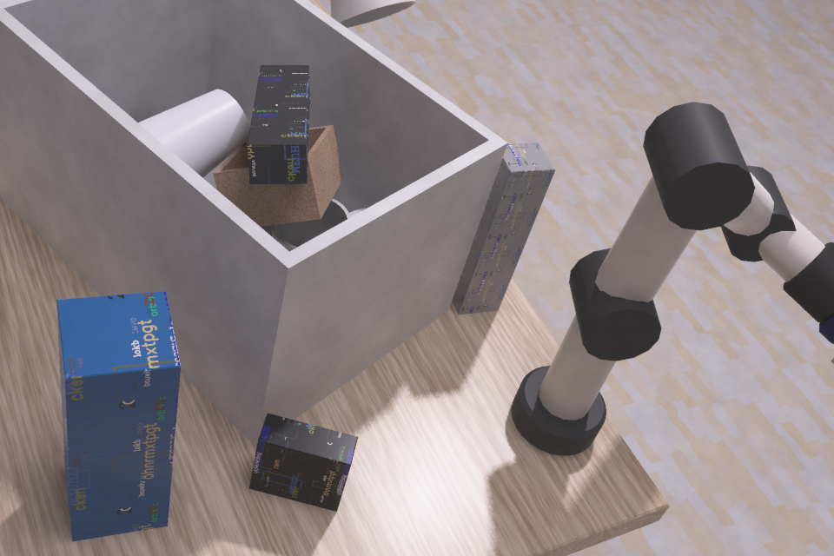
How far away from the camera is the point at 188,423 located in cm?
86.4

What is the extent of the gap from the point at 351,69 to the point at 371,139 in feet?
0.23

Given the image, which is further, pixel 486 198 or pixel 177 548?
pixel 486 198

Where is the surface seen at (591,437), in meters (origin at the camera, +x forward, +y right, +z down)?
(0.916, 0.159, 0.145)

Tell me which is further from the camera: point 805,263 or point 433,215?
point 805,263

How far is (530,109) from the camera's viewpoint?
279.0 centimetres

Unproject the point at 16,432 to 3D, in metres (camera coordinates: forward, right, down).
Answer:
(0.823, -0.328, 0.126)

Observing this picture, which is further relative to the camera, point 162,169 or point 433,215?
point 433,215

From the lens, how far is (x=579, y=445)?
0.92 m

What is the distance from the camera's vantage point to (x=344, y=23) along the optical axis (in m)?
1.06

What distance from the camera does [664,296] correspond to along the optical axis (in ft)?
7.76

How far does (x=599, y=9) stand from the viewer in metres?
3.28

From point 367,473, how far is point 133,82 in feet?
1.54

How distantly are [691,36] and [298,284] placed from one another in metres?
2.86

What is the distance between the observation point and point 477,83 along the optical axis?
2.82 metres

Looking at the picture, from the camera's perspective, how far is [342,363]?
0.90 metres

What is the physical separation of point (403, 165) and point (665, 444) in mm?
1289

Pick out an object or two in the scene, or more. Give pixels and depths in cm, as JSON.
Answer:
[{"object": "box", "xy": [504, 228], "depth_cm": 94.6}]
